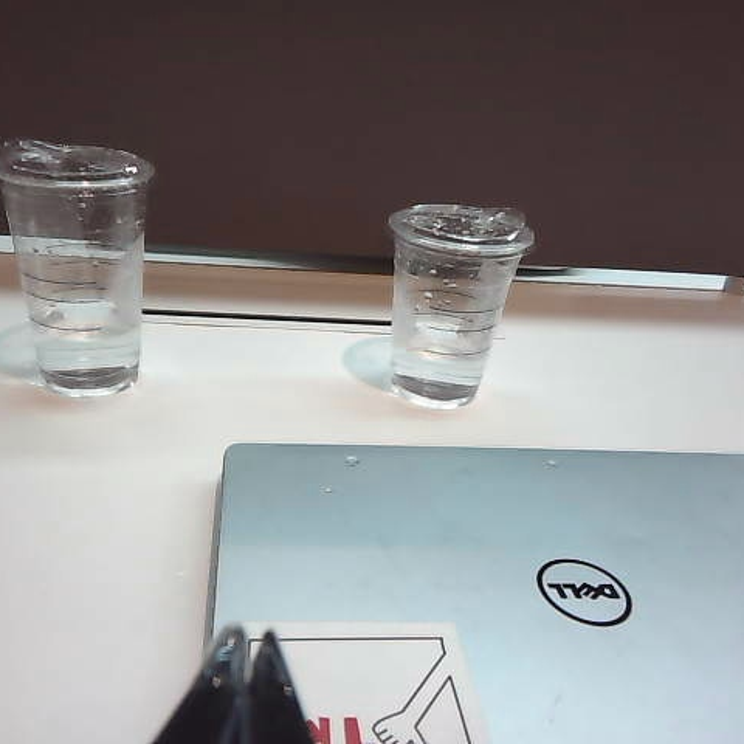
Would you need to slide right to line up with the cup at (75, 200)?
No.
Which way is the laptop from the gripper, left or right?
Right.
Distance from the jaw tips to the cup at (75, 200) along the approach axis? [m] Roughly is fine.
0.33 metres.
